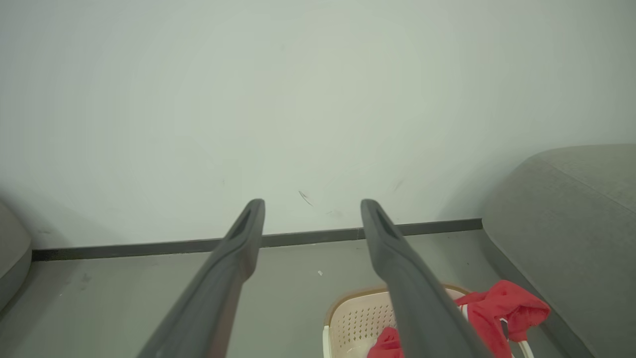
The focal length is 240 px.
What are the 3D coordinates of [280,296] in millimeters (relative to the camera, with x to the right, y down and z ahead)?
(-84, 292, 578)

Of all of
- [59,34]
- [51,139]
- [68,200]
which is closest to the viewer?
[59,34]

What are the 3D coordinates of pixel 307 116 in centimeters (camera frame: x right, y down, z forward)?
(-1.9, -12.7, 53.4)

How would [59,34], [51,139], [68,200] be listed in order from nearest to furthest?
[59,34]
[51,139]
[68,200]

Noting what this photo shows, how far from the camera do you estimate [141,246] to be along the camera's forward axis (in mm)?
682

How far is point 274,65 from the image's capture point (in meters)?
0.476

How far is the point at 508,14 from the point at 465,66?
0.117 metres

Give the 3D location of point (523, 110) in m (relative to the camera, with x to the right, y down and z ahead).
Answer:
(0.499, -0.153, 0.566)

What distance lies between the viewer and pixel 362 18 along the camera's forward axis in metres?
0.446

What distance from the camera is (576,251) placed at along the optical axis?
0.385 meters

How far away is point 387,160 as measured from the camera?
610mm

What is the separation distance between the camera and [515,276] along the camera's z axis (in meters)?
0.530

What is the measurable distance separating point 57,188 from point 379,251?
82.3 centimetres

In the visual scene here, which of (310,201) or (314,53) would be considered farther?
(310,201)

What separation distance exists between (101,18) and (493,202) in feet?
2.945

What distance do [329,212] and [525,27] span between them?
0.602 m

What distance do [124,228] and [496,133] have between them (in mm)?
1005

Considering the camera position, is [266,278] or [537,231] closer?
[537,231]

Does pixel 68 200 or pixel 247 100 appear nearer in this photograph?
pixel 247 100

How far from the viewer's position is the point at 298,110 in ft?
1.724

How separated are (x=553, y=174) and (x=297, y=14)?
0.568m

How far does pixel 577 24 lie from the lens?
18.48 inches

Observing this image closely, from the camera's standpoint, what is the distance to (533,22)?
465 mm
